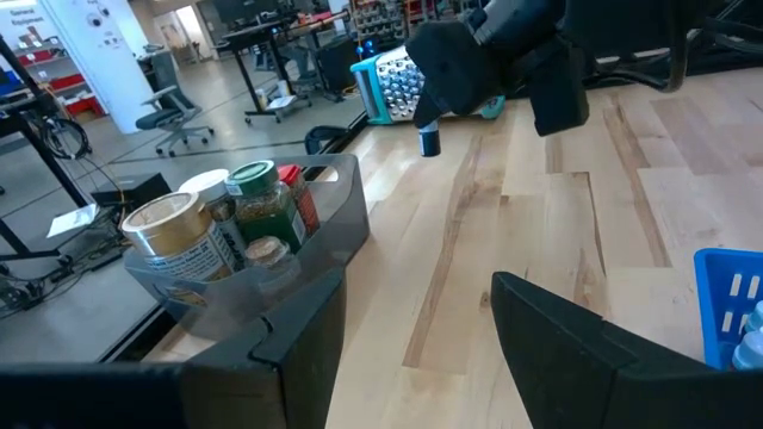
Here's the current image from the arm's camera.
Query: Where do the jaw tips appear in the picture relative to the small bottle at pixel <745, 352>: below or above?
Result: above
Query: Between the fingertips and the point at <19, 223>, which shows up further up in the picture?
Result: the point at <19, 223>
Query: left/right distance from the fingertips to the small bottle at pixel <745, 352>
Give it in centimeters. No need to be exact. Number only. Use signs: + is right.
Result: +16
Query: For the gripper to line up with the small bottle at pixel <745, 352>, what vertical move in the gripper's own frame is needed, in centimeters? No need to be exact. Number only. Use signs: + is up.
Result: -6
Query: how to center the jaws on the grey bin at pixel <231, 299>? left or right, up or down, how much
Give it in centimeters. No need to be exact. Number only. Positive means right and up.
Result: -12, -9
